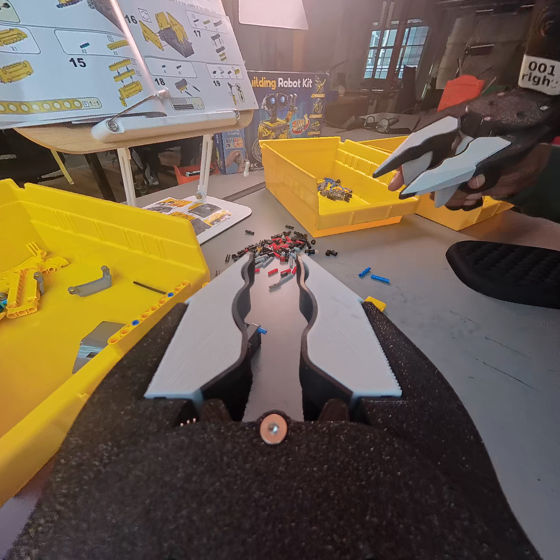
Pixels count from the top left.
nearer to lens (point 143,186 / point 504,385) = Point 504,385
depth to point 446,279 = 327 millimeters
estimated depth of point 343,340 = 79 millimeters
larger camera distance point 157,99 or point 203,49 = Point 203,49
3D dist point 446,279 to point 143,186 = 2582 millimeters
